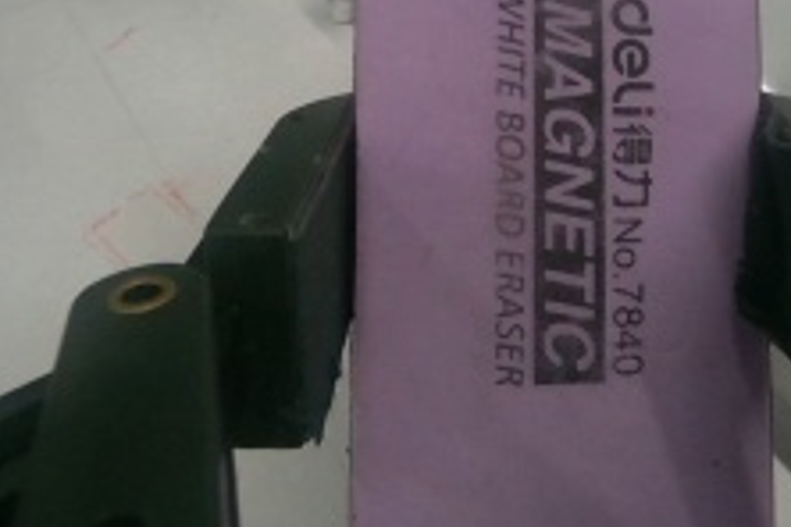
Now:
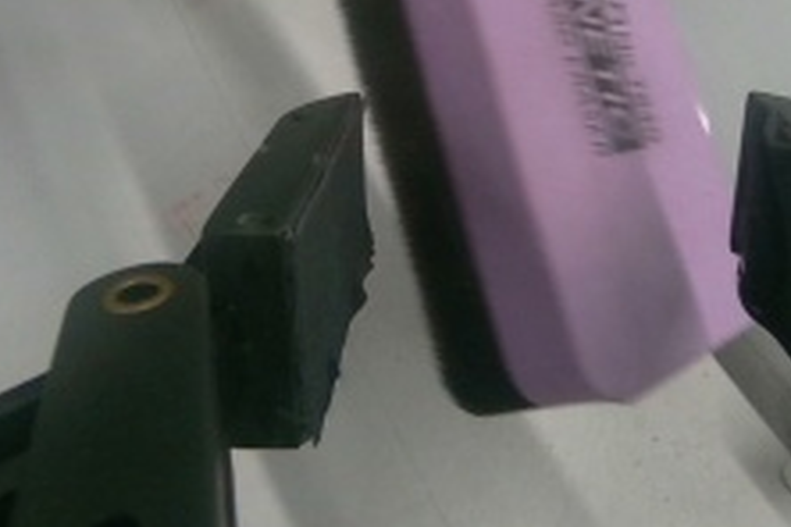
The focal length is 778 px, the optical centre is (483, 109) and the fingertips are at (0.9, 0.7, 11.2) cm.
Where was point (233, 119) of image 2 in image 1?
[149, 143]
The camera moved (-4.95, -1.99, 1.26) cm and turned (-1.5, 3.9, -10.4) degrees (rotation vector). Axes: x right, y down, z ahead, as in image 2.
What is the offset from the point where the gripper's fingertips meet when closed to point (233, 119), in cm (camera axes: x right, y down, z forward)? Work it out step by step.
In image 1: (149, 143)
Lens distortion: small
Corrected for the turn = (149, 143) rotated by (1.5, -3.9, 10.4) degrees = (86, 56)
Parallax in x = 86 - 233 = -147 px
Pixels from centre = 86 - 483 = -397 px
Depth = (focal length * move right - pixels from centre * move ahead) / parallax = (778 * (-4.95) - (-397) * 1.26) / (-147) = (-3851.1 - (-500.22)) / (-147) = -3350.88 / (-147) = 22.8 cm
Right of the camera = (x - centre x) * depth / focal length = (233 - 483) * 22.8 / 778 = -7.3 cm
Down from the camera = (y - centre y) * depth / focal length = (119 - 109) * 22.8 / 778 = 0.3 cm
From the fingertips = (right, down, depth) - fingertips = (-7.3, 0.3, 22.8) - (0.9, 0.7, 11.2) = (-8.2, -0.4, 11.6) cm
Between the fingers? no
